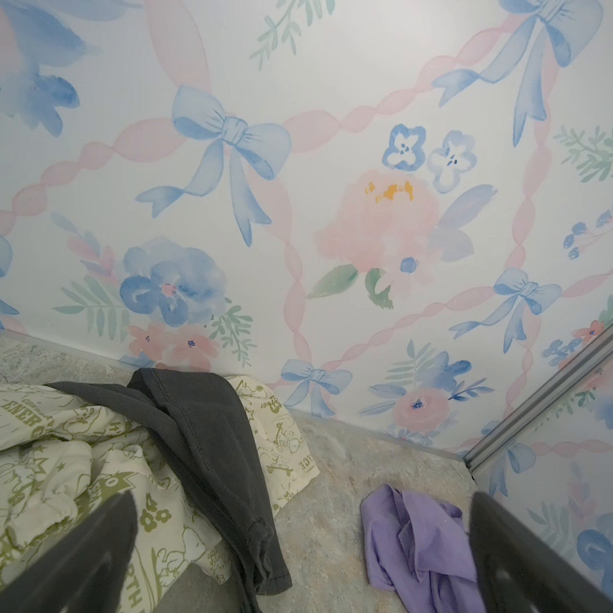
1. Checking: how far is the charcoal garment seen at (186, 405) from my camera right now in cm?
41.5 cm
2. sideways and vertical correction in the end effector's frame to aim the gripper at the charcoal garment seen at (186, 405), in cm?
left 13.4 cm; down 19.1 cm
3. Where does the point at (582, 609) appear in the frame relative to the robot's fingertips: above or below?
below
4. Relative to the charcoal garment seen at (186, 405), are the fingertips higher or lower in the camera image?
lower
